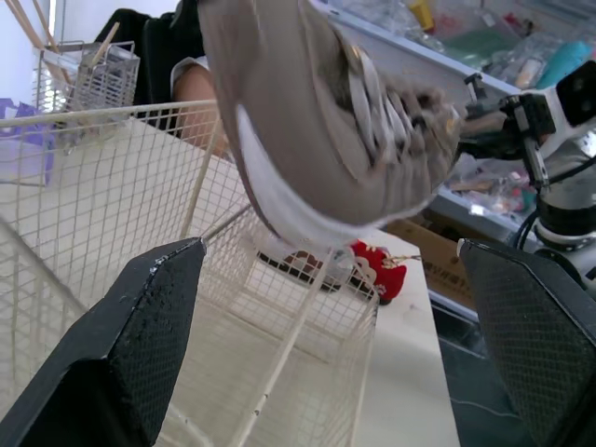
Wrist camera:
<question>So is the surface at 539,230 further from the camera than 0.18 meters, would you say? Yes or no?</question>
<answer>yes</answer>
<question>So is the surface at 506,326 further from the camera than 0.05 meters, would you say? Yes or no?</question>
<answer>yes</answer>
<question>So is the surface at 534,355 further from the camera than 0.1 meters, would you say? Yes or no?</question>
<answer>no</answer>
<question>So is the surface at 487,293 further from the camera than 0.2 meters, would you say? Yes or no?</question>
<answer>no</answer>
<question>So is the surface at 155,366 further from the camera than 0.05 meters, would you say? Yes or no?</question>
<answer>yes</answer>
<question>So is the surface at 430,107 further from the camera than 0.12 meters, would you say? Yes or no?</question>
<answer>yes</answer>
